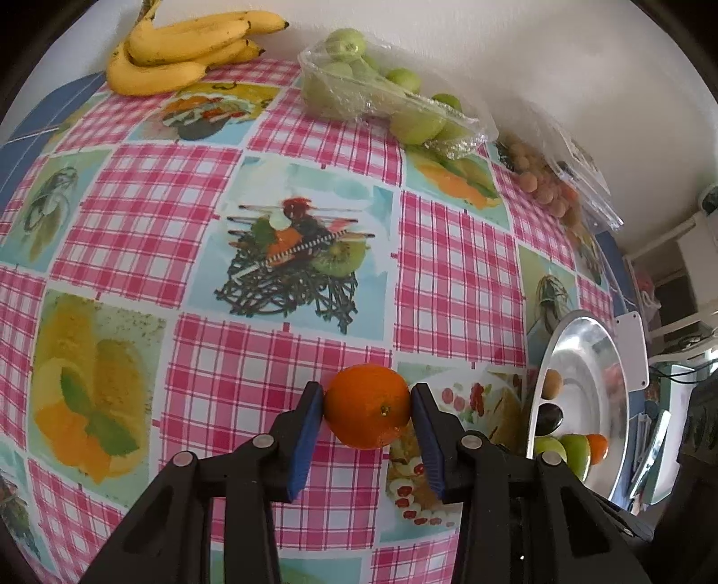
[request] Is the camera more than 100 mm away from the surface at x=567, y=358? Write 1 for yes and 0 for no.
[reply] 1
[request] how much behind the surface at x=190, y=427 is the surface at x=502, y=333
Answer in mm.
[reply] 83 mm
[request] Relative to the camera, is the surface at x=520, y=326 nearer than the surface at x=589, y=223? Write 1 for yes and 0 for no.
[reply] 1
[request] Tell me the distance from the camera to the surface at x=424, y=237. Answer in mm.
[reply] 192 mm
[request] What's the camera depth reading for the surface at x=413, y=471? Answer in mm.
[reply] 144 mm
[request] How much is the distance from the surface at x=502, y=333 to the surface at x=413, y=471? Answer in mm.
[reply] 122 mm
